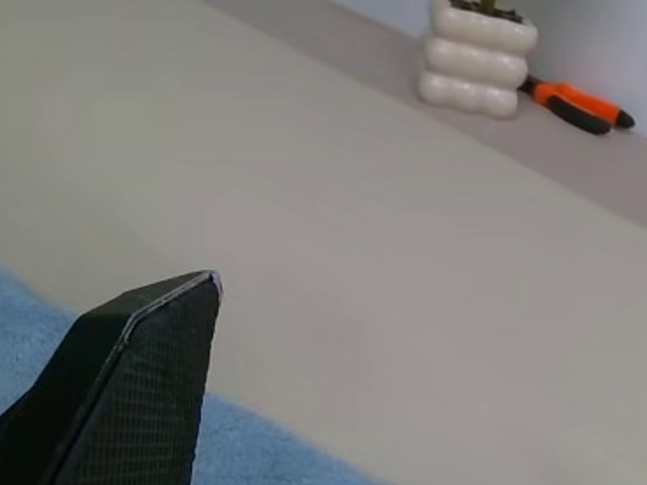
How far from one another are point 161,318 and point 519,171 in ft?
1.386

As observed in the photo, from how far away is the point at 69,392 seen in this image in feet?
0.222

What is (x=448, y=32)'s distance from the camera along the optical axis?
0.549m

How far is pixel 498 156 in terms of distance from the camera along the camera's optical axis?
49.4 centimetres

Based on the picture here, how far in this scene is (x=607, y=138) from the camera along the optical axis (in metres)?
0.576

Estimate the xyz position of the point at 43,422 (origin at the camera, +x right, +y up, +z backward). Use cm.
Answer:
(-2.5, -1.6, -6.5)

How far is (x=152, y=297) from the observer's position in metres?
0.087

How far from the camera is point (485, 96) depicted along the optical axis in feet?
1.859

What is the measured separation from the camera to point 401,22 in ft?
2.553

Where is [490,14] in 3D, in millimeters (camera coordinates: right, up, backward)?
(139, 188, -566)

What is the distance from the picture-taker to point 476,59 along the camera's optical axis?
0.553 metres

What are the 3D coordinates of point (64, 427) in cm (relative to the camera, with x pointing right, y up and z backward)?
(-2.3, -1.6, -6.4)

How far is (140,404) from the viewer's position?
0.075m
